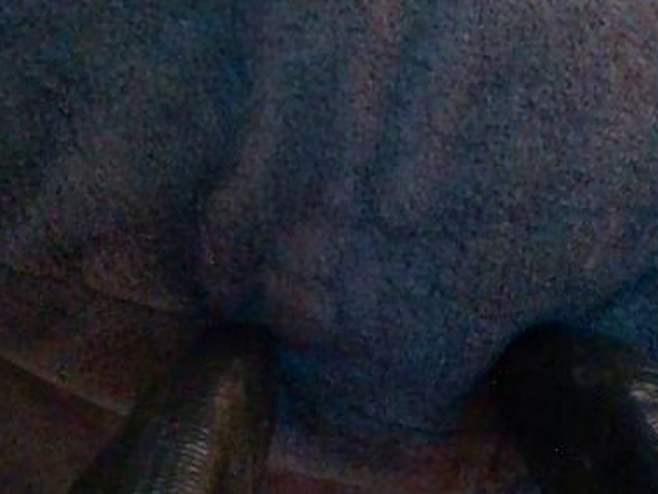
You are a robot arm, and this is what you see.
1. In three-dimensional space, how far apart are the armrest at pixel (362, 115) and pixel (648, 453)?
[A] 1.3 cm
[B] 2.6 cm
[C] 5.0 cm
C
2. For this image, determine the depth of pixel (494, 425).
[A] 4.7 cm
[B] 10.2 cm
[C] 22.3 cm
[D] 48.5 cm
B
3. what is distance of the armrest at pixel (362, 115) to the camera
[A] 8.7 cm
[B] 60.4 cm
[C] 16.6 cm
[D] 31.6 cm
A
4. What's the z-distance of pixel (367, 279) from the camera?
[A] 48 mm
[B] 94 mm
B
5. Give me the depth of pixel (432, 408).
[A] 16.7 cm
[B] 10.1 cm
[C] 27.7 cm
B
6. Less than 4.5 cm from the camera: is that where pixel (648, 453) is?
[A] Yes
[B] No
B
